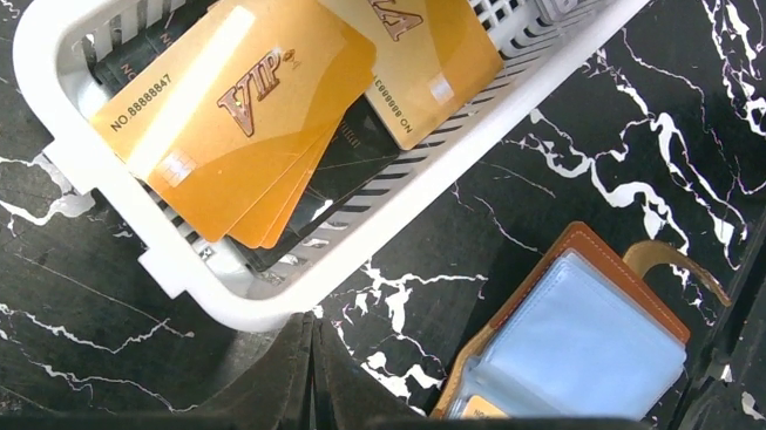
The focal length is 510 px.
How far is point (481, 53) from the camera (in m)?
0.202
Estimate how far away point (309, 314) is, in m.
0.155
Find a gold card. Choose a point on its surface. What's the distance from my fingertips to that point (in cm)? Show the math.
Where the fingertips would meet: pixel (309, 327), depth: about 14.9 cm
Gold card: pixel (222, 115), depth: about 16.6 cm
Forward = object depth - fingertip depth = 16.6 - 14.9 = 1.7 cm
Right of the fingertips: about -2.9 cm
Down from the fingertips: about -6.8 cm
Distance = sqrt(forward^2 + right^2 + down^2) = sqrt(1.7^2 + (-2.9)^2 + (-6.8)^2) = 7.6 cm
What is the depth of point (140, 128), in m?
0.158
